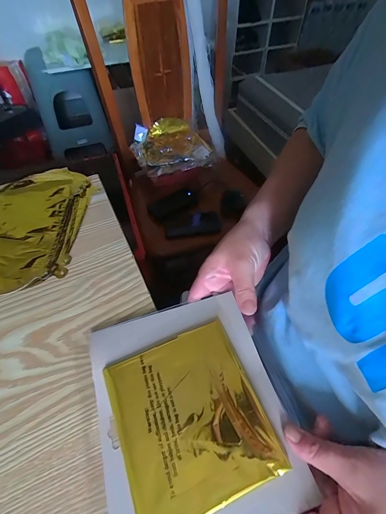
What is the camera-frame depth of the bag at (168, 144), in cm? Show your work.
Edge pixels: (137, 162), (209, 145)
Real span across the view ≈ 24.4 cm
Span in pixels = √((209 - 137)² + (162 - 145)²) = 74 px
Focal length ≈ 280 px
Depth = focal length × real span / span in pixels = 280 × 24.4 / 74 = 92.3 cm
